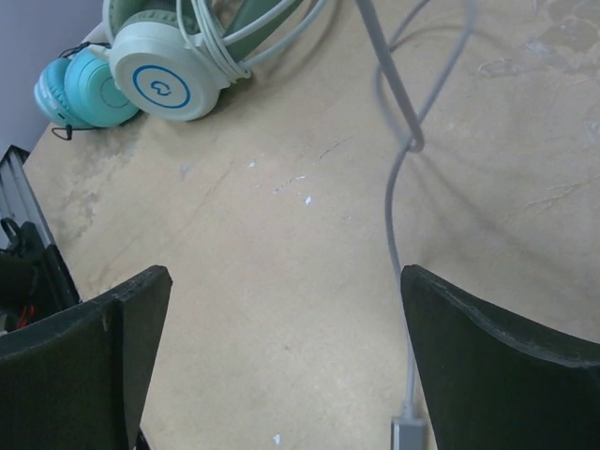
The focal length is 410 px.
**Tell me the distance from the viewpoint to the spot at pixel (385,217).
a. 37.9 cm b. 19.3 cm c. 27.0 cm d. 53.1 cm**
c.

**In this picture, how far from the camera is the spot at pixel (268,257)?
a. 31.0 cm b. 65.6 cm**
a.

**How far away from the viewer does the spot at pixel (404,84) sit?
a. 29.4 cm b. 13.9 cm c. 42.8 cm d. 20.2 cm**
a.

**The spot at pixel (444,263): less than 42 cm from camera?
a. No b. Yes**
b.

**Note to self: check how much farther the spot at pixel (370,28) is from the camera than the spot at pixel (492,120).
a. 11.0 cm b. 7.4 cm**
b.

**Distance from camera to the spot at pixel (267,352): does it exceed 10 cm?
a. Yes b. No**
a.

